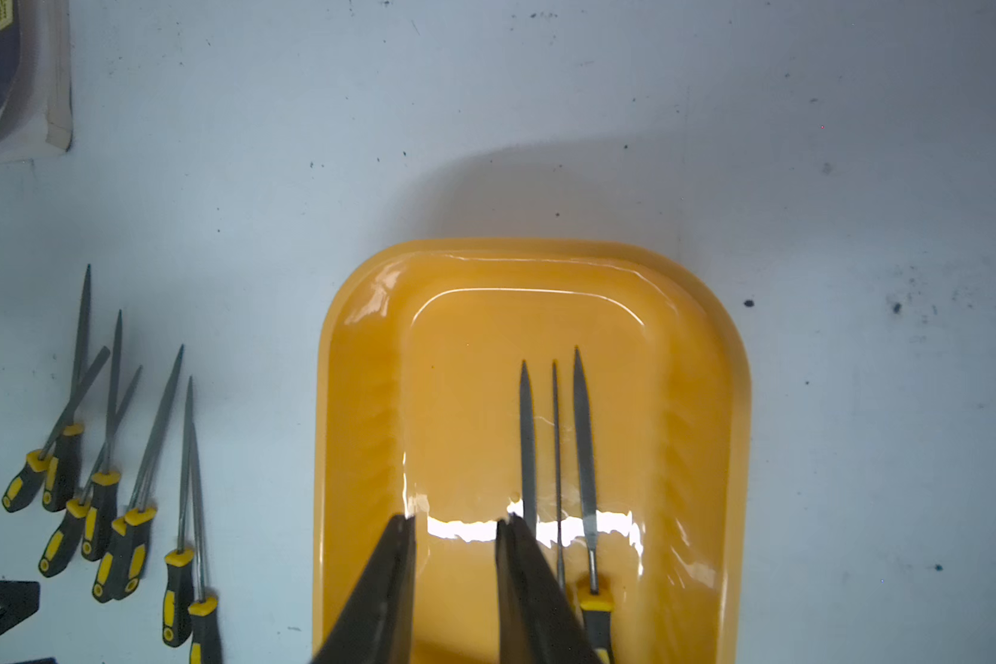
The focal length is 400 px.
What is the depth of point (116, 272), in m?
0.291
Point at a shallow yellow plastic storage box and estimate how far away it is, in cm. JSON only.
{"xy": [438, 319], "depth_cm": 22.9}
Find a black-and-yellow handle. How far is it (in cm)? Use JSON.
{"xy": [63, 471], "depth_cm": 29.8}
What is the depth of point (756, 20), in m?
0.188
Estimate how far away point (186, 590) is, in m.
0.278
